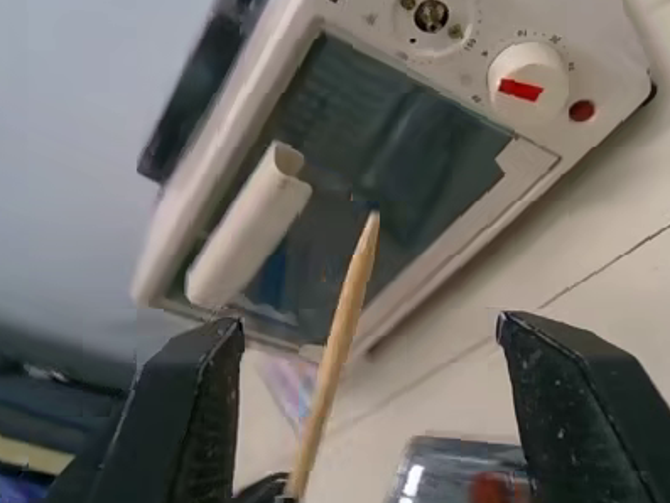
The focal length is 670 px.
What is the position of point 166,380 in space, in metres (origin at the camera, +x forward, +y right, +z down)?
(0.074, -0.019, 0.014)

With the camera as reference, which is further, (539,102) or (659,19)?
(659,19)

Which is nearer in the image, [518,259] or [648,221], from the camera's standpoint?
[648,221]

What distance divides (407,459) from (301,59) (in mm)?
277

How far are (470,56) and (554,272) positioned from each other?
0.518 feet

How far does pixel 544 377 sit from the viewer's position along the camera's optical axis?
0.279 feet

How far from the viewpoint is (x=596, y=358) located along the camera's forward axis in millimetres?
76

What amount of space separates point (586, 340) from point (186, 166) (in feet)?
1.22

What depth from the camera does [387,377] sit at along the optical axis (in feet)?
1.83

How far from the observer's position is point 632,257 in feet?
1.19

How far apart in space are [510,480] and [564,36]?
8.85 inches

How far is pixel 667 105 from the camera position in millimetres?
373

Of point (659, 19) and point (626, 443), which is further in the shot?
point (659, 19)

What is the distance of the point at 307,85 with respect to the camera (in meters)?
0.34

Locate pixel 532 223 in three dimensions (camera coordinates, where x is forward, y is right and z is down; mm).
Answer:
(450, 134, -19)

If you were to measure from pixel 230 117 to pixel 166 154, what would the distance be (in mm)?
133

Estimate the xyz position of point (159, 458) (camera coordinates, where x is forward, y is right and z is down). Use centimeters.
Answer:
(6.4, -1.7, 2.0)

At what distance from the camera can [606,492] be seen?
0.07 metres

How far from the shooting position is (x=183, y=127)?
1.505 feet

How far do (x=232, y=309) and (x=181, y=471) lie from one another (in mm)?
421

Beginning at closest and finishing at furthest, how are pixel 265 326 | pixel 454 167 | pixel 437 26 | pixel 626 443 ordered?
pixel 626 443 < pixel 437 26 < pixel 454 167 < pixel 265 326

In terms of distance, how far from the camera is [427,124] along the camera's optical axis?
0.36 meters

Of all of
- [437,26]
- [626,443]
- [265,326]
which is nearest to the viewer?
[626,443]
